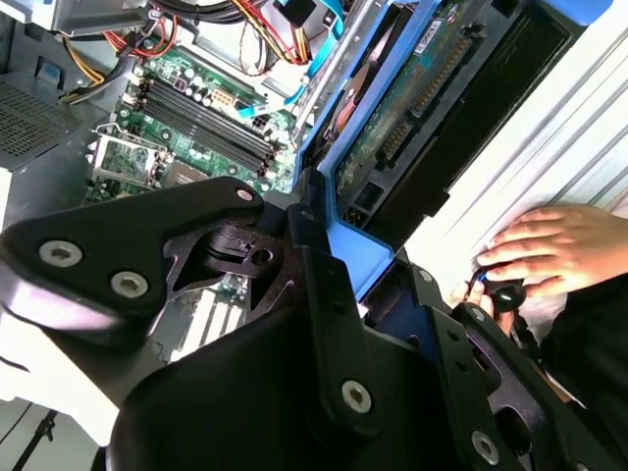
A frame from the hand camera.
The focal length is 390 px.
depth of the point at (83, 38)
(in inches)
14.0 inches
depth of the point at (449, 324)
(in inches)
4.0 inches
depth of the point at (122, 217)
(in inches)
3.2 inches
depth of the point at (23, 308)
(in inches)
2.5 inches
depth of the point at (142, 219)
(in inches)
3.2 inches
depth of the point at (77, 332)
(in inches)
2.5 inches
